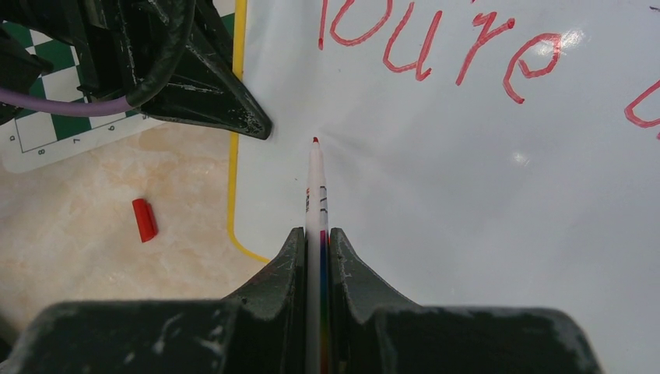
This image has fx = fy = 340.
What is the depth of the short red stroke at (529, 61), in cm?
15.5
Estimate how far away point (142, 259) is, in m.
0.325
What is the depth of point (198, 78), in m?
0.191
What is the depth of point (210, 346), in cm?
3.2
